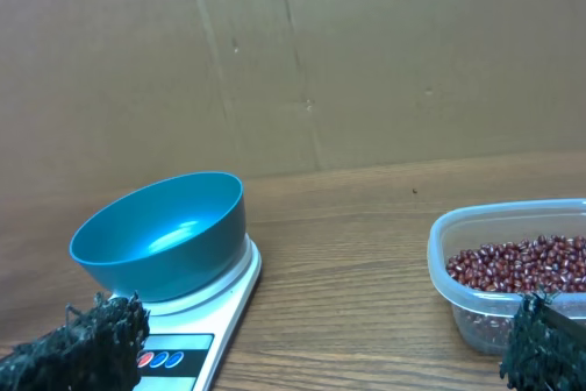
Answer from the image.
<question>In the image seen by the wrist camera, must the arm shift upward or downward to aim at the white scale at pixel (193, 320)?</question>
<answer>Down.</answer>
<question>After going 60 centimeters forward, am I still short of the blue bowl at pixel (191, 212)? Reply YES or NO.</question>
<answer>NO.</answer>
<question>What's the range from the camera to the white scale? (in centimeters)</question>
<answer>34.1 centimeters.</answer>
<question>Determine if the white scale is positioned left of the end effector. Reply YES or NO.</question>
<answer>YES.</answer>
<question>Does the blue bowl appear on the left or right relative to the tool tip?</question>
<answer>Left.</answer>
